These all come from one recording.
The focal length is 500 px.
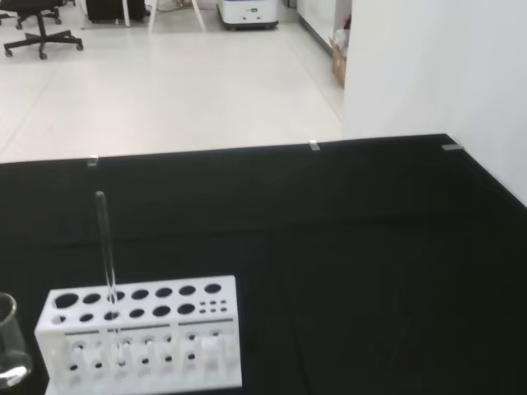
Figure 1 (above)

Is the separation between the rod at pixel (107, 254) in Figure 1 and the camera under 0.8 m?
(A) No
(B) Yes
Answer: B
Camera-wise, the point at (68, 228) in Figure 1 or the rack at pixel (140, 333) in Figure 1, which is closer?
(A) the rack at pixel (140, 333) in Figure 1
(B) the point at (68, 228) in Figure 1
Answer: A
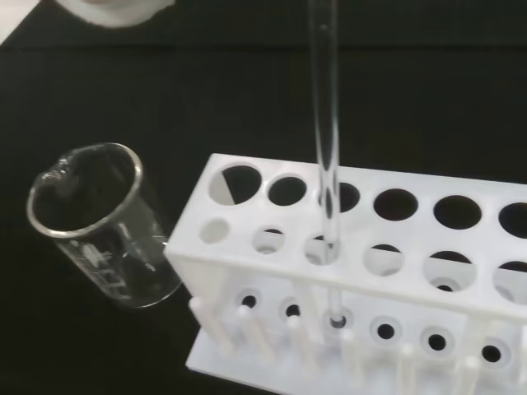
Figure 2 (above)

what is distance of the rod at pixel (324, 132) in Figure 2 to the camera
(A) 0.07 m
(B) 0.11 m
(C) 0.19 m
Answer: C
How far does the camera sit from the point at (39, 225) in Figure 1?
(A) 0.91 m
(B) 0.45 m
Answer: A
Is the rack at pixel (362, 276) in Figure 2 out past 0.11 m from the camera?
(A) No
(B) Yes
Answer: B
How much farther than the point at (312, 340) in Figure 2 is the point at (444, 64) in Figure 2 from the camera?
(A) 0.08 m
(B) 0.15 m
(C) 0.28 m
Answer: B
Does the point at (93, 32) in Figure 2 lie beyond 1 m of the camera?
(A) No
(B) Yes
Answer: A
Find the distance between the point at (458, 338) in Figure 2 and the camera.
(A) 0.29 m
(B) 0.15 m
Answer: A
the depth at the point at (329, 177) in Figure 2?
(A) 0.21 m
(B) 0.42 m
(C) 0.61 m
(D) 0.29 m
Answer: A
